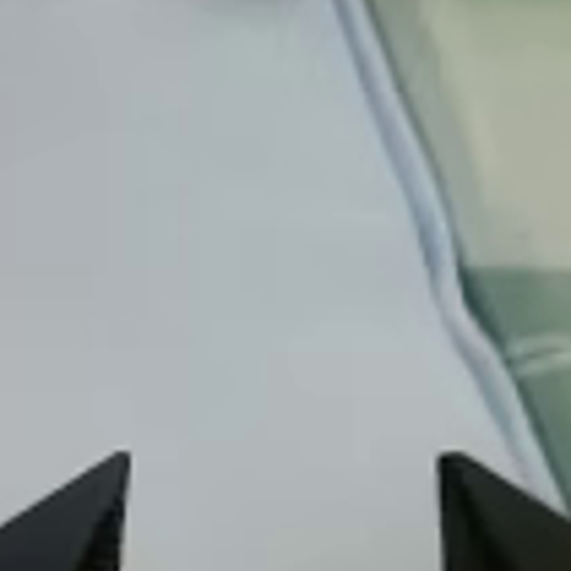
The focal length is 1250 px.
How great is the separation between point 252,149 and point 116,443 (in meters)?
0.105

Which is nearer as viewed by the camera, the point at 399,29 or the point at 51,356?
the point at 399,29

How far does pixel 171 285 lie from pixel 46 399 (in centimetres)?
6.5

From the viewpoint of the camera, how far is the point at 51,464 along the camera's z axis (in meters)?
0.340

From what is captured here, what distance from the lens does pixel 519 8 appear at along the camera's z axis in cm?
20.4

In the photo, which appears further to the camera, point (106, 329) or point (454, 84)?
point (106, 329)

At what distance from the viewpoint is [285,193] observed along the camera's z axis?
0.252 meters

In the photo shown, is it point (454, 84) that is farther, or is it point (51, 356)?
point (51, 356)

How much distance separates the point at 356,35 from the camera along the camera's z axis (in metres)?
0.222

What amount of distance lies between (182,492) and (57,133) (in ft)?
0.322

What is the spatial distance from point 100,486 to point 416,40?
0.095 meters

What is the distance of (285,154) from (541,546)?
111mm

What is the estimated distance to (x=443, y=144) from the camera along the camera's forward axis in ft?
0.738

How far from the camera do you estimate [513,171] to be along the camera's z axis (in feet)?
0.724

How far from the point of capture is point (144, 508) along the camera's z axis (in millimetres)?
327

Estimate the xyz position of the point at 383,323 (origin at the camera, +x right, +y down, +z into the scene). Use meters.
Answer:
(0.020, 0.008, 0.256)

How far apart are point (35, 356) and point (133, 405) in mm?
31

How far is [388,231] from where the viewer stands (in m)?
0.243

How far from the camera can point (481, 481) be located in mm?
183

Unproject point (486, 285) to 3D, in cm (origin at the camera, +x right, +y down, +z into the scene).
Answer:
(3.8, 0.0, 23.6)

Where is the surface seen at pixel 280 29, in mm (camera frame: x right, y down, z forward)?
(-1, -48, 230)
